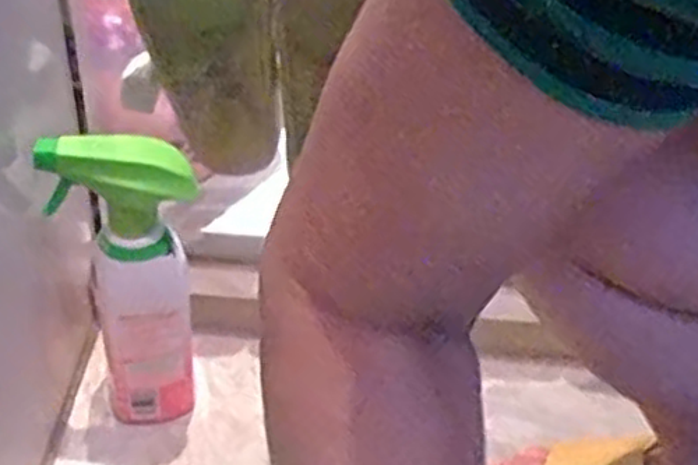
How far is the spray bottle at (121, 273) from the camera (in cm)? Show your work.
Edges: (121, 134), (121, 422)
Physical span ≈ 19.1 cm
Apparent span = 422 - 134 = 288 px
Focal length ≈ 900 px
Distance = focal length · physical span / apparent span = 900 · 19.1 / 288 = 59.7 cm
